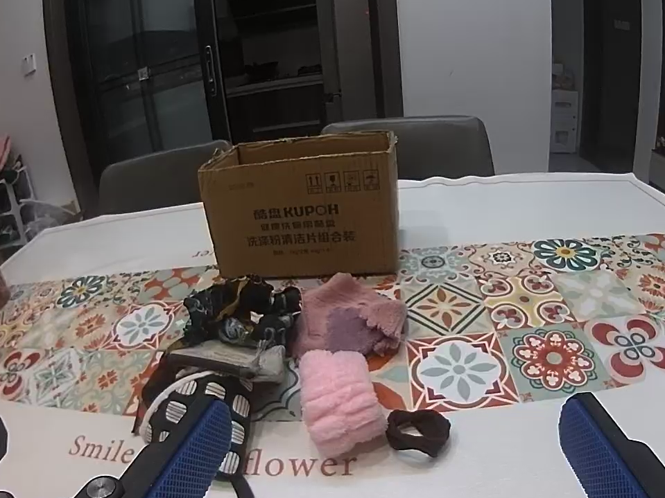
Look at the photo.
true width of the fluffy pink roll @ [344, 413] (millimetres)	54
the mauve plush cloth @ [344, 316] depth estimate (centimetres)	43.1
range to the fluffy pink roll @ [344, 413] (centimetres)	28.5
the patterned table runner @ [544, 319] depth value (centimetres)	42.9
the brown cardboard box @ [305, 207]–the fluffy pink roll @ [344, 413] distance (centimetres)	26.8
